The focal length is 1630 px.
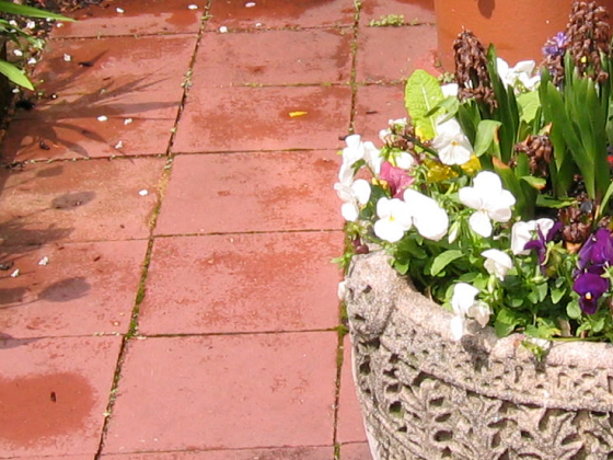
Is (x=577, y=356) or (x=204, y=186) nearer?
(x=577, y=356)

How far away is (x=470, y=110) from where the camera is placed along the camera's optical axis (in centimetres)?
244

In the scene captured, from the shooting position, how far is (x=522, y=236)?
2.29m

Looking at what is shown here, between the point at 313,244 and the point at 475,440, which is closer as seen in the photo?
the point at 475,440

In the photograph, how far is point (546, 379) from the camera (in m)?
2.25

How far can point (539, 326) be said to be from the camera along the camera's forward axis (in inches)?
90.8

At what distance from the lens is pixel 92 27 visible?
5.85 m

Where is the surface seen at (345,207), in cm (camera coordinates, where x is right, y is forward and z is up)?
(6, 251, 3)

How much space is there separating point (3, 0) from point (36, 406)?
2.05 m

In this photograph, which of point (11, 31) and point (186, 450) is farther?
point (11, 31)

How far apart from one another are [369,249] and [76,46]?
10.6 feet

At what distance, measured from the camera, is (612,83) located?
2.51m

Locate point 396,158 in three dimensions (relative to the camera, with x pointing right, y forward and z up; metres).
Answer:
(0.14, 2.52, 0.11)

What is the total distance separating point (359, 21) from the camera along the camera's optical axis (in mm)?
5770

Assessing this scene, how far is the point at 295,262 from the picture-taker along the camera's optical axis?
4.08m

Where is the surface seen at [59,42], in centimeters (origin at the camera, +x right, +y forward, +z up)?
(-83, 574, 64)

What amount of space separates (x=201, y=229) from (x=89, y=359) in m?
0.66

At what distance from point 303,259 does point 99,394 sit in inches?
28.1

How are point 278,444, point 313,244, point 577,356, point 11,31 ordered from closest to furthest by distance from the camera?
point 577,356 < point 278,444 < point 313,244 < point 11,31

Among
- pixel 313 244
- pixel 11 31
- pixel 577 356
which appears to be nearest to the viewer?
pixel 577 356

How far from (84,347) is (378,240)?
140 cm

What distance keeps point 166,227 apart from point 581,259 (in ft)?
7.12

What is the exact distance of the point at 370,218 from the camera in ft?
8.41
